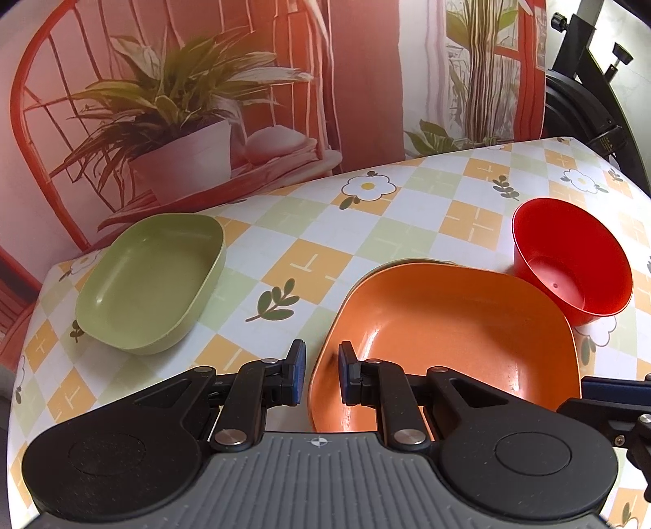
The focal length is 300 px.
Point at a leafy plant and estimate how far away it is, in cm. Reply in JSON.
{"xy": [281, 298], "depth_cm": 24.2}
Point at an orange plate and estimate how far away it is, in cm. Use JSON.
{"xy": [489, 326], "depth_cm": 18.1}
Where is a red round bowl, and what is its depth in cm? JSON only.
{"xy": [566, 252], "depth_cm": 22.0}
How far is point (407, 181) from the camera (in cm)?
33.5
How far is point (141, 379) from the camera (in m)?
0.206
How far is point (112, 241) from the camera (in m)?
0.388
